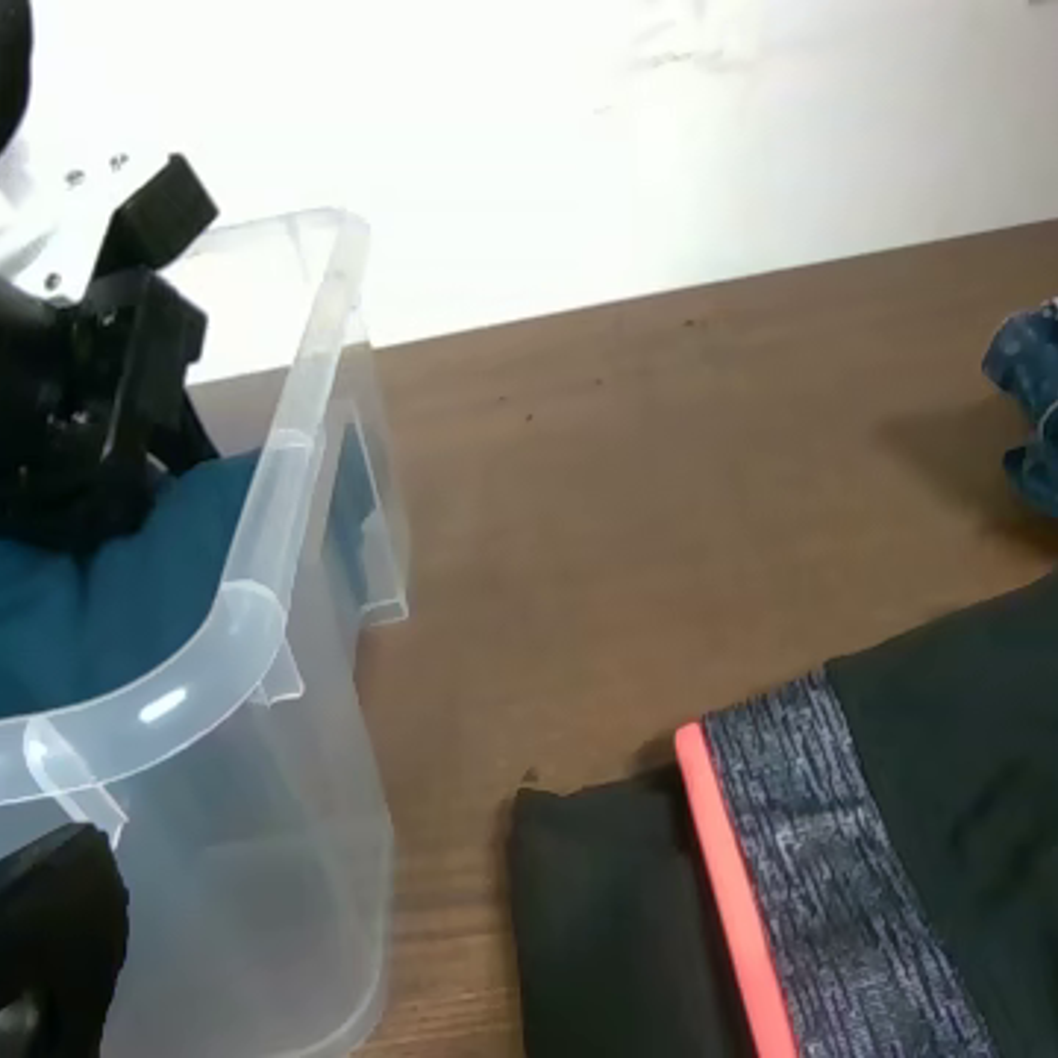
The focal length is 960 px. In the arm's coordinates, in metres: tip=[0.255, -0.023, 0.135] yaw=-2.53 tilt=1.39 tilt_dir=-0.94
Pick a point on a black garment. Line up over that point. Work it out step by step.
Black garment: at (624, 965)
Going straight down, the gripper lands: below the picture
Offset right in the picture ~ -0.008 m
Offset up in the picture ~ 0.072 m
Picture right, in the arm's axes = (cos(yaw), sin(yaw)) = (cos(-2.53), sin(-2.53)) = (-0.819, -0.574)
Picture up, in the arm's axes = (-sin(yaw), cos(yaw)) = (0.574, -0.819)
Move = offset right * picture right + offset up * picture up = -0.008 * (-0.819, -0.574) + 0.072 * (0.574, -0.819) = (0.048, -0.054) m
Goal = tip + move = (0.255, -0.023) + (0.048, -0.054) = (0.303, -0.077) m
Distance to move = sqrt(0.048**2 + (-0.054)**2) = 0.072 m
Lined up before moving (within 0.02 m)? 0.072 >= 0.02, so no
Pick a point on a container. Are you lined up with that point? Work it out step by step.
Container: at (233, 985)
Going straight down, the gripper lands: below the picture
Offset right in the picture ~ -0.091 m
Offset up in the picture ~ 0.054 m
Picture right, in the arm's axes = (cos(yaw), sin(yaw)) = (cos(-2.53), sin(-2.53)) = (-0.819, -0.574)
Picture up, in the arm's axes = (-sin(yaw), cos(yaw)) = (0.574, -0.819)
Move = offset right * picture right + offset up * picture up = -0.091 * (-0.819, -0.574) + 0.054 * (0.574, -0.819) = (0.106, 0.008) m
Goal = tip + move = (0.255, -0.023) + (0.106, 0.008) = (0.361, -0.015) m
Distance to move = sqrt(0.106**2 + 0.008**2) = 0.106 m
Lined up (within 0.02 m)? 0.106 >= 0.02, so no
